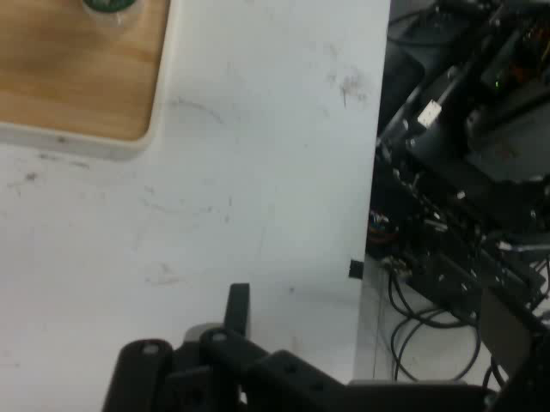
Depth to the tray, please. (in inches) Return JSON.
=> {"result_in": 18.9}
